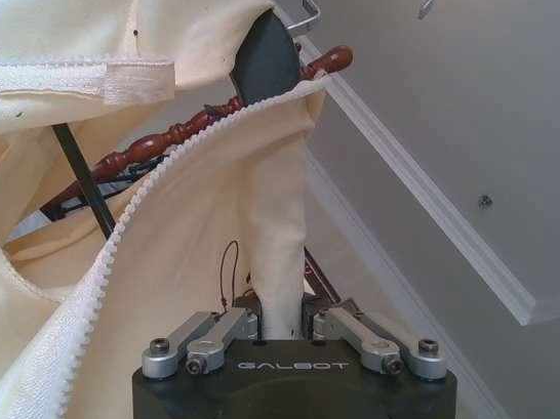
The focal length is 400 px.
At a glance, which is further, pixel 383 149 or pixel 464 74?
pixel 383 149

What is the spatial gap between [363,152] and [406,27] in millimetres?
1022

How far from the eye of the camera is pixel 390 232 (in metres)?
3.452

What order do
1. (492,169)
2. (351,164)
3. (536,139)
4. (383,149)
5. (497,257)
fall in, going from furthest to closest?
1. (351,164)
2. (383,149)
3. (497,257)
4. (492,169)
5. (536,139)

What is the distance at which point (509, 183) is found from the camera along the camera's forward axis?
2.305 metres

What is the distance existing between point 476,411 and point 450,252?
4.550ft

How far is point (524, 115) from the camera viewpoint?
80.07 inches

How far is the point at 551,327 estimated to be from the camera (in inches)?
92.87

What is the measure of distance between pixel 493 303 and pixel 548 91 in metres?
1.431

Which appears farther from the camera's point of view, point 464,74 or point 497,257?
point 497,257

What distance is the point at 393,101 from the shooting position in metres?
2.836

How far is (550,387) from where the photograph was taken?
2.619 m

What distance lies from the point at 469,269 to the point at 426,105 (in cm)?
113.9

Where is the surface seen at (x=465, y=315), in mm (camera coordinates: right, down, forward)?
(1380, 791, 3049)

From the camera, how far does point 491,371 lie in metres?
3.092

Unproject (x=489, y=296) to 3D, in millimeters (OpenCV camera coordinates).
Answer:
(1385, 578, 2708)

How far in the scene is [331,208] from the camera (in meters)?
3.898
